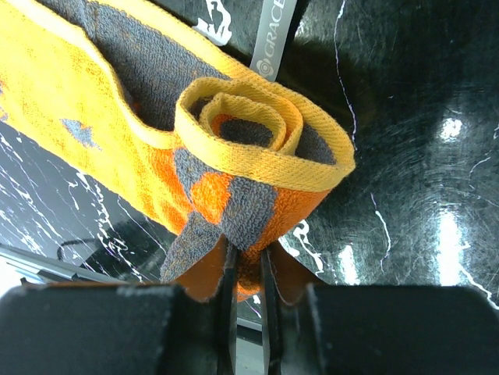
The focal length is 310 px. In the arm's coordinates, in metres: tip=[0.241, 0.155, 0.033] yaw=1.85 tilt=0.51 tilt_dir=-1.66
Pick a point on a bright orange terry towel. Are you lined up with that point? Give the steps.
Bright orange terry towel: at (71, 102)
Going straight down, the gripper lands at: (271, 200)
Error right in the picture ~ -0.129 m
Error up in the picture ~ 0.035 m
Picture right, in the arm's axes = (cos(yaw), sin(yaw)) = (cos(1.85), sin(1.85)) = (-0.276, 0.961)
Picture up, in the arm's axes = (-sin(yaw), cos(yaw)) = (-0.961, -0.276)
Move = error right * picture right + error up * picture up = -0.129 * (-0.276, 0.961) + 0.035 * (-0.961, -0.276) = (0.002, -0.134) m
Goal = tip + move = (0.241, 0.155) + (0.002, -0.134) = (0.243, 0.021) m
Distance to move = sqrt(0.002**2 + (-0.134)**2) = 0.134 m
Lined up (within 0.02 m)? 0.134 >= 0.02, so no
